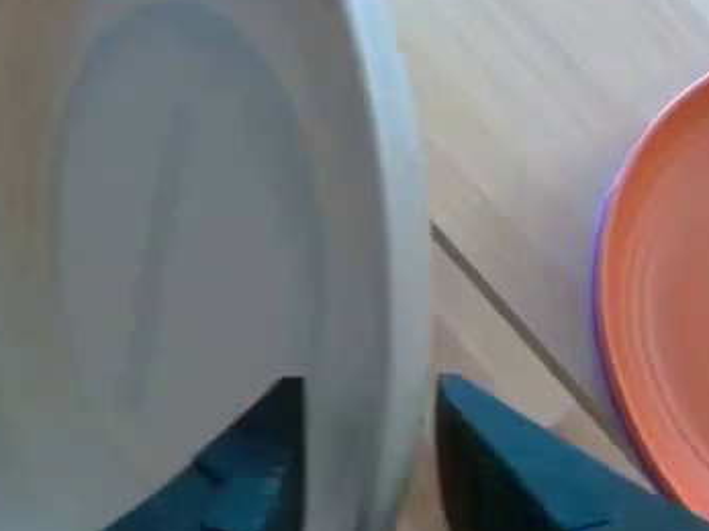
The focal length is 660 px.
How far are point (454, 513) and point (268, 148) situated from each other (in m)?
0.078

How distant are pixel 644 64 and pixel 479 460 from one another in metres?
0.250

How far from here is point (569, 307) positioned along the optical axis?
0.253 metres

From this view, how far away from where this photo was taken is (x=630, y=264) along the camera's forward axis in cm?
23.6

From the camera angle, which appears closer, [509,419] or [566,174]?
[509,419]

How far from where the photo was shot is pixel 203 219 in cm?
14.8

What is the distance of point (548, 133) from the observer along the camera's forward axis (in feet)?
0.895

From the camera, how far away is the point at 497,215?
0.262 metres

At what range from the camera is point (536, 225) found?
26.2 cm

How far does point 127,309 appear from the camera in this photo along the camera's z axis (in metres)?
0.167

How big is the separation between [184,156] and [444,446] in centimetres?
9.0

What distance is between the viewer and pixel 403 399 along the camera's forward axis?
86mm

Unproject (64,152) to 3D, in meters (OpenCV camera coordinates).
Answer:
(-0.080, -0.031, 0.178)

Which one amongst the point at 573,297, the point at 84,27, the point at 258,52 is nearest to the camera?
the point at 258,52

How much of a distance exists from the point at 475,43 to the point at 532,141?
0.049m

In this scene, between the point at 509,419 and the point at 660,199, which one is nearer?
the point at 509,419

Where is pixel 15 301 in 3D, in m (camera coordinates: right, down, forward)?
(-0.099, 0.010, 0.186)

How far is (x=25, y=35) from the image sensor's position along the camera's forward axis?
6.84 inches

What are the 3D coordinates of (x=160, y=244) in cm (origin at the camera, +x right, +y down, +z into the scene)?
(-4.7, -0.5, 15.7)

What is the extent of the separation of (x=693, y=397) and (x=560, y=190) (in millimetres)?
89

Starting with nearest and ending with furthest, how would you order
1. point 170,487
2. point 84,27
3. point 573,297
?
1. point 170,487
2. point 84,27
3. point 573,297

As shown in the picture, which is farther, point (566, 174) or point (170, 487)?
point (566, 174)

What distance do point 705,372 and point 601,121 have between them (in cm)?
10.5
